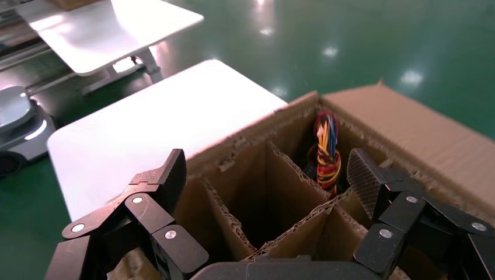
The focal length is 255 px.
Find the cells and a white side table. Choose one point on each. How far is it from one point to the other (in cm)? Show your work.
Cells: pixel (268, 176), depth: about 31.6 cm
White side table: pixel (146, 129), depth: about 71.5 cm
Difference in the image plane: about 32.4 cm
Depth difference = 71.5 - 31.6 = 39.9 cm
Straight-line distance = sqrt(difference in the image plane^2 + depth difference^2) = sqrt(32.4^2 + 39.9^2) = 51.4 cm
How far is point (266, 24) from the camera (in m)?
2.47
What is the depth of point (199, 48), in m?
2.26
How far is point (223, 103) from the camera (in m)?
0.77
